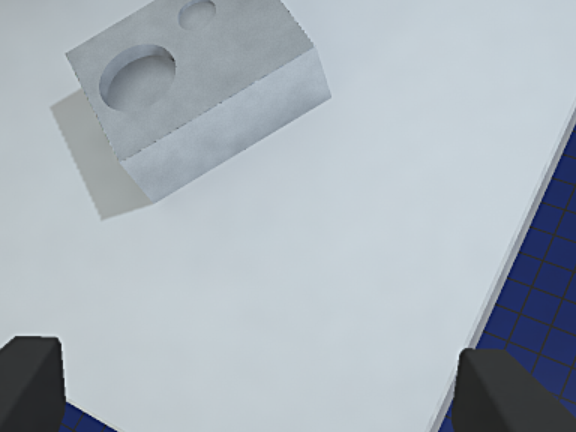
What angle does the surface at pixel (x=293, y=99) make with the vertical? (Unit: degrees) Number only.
0
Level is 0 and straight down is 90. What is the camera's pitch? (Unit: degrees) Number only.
60
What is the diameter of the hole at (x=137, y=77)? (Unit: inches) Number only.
2
